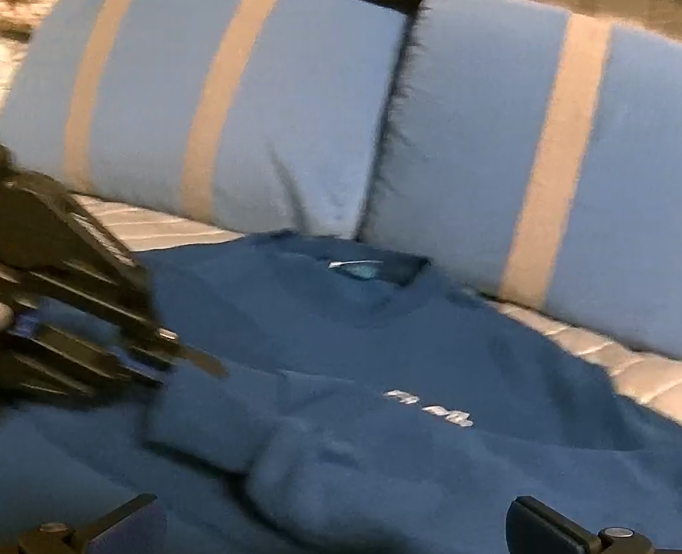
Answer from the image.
What's the distance from my viewpoint to the surface at x=360, y=166 in cm?
=> 54.1
the surface at x=663, y=39 further from lens than the surface at x=216, y=110
Write 1 for yes and 0 for no.
=> 0
Let me know the depth of the surface at x=503, y=283. Answer in cm.
=> 48.9
Which one is more distant from the lens: the surface at x=413, y=173 or the surface at x=61, y=343?
=> surface at x=413, y=173
Tell me the distance from the viewpoint to the surface at x=269, y=510. Answer in cm.
=> 21.0
What distance is there between the surface at x=503, y=283 and the surface at x=61, y=343 in cm?
=> 39.2
